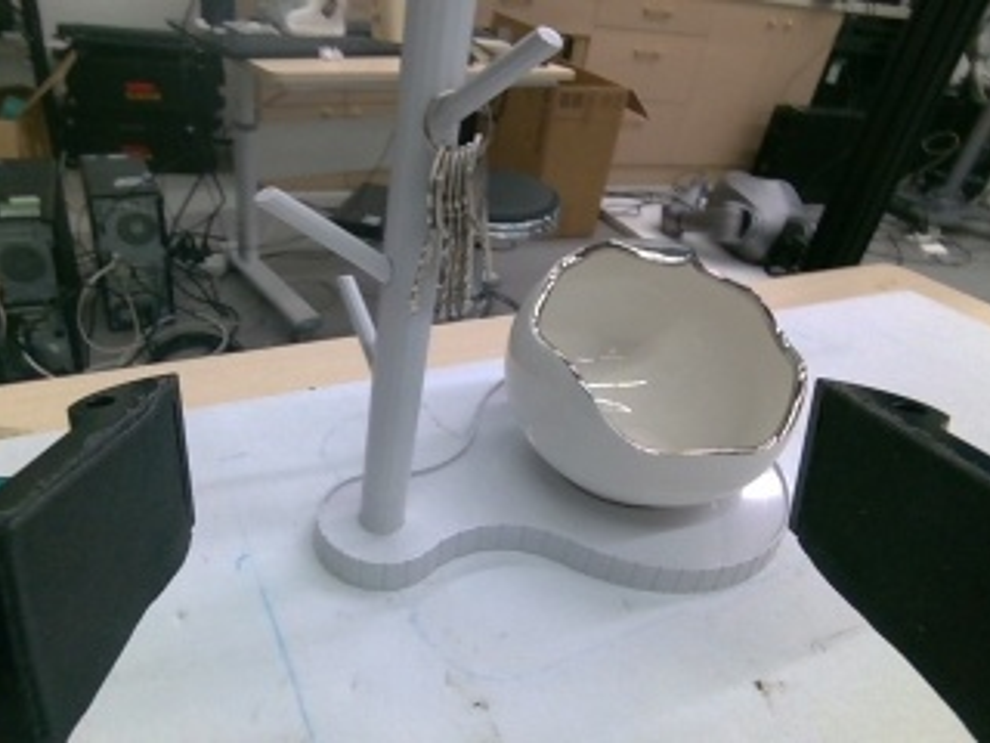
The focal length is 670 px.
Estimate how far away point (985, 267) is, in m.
2.771
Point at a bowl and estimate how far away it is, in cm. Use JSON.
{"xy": [654, 363], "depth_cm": 36.8}
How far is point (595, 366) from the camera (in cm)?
36.7
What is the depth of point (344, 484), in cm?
31.5
